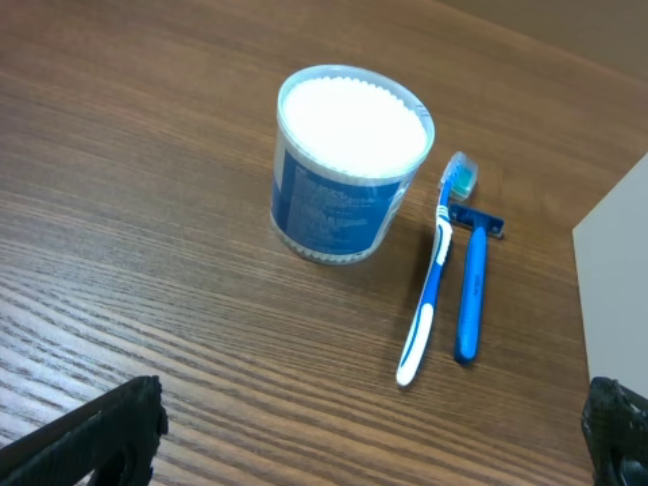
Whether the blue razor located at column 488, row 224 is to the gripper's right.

yes

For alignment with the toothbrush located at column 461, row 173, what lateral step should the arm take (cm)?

Estimate: 6 centimetres to the right.

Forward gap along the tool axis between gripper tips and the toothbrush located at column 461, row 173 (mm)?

About 251 millimetres.

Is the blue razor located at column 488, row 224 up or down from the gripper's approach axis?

It's down.

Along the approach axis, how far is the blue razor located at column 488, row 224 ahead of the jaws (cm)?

21 centimetres along the approach axis.

